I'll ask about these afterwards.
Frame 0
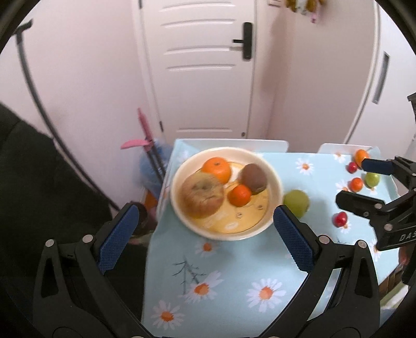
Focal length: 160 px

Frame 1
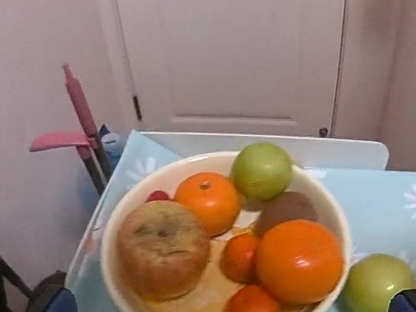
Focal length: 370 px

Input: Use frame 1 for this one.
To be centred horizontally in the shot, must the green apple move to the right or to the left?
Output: left
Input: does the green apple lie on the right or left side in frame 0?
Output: right
